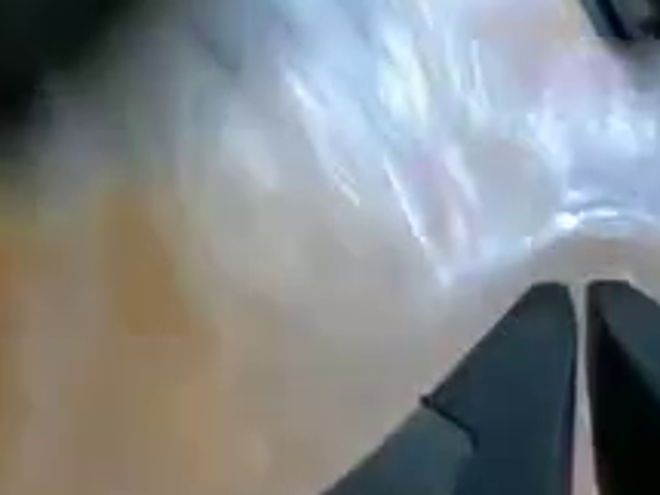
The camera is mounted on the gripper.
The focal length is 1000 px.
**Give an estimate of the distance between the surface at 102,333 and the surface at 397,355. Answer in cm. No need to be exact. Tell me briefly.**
Approximately 6 centimetres.

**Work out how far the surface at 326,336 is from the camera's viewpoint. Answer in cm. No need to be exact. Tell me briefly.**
Roughly 22 centimetres.

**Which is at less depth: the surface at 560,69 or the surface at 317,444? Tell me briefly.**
Closer: the surface at 317,444

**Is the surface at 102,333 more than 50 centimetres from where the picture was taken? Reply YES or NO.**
NO

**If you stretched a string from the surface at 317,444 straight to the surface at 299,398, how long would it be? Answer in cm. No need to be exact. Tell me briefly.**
It comes to 1 centimetre.

